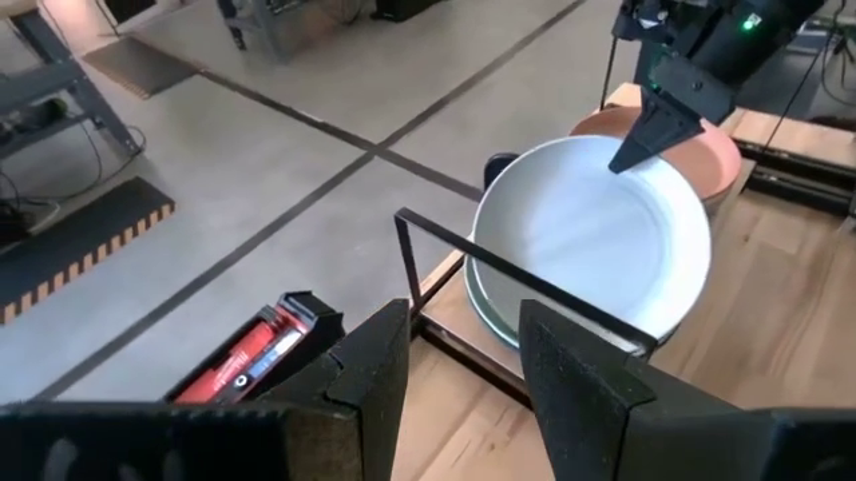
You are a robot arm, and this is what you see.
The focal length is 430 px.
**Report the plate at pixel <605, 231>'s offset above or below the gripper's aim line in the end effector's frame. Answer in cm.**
7.2cm down

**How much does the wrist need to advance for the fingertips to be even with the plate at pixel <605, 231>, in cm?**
approx. 28.7cm

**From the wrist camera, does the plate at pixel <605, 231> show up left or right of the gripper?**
right

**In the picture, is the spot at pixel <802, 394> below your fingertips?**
yes

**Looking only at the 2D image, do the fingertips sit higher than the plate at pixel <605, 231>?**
no

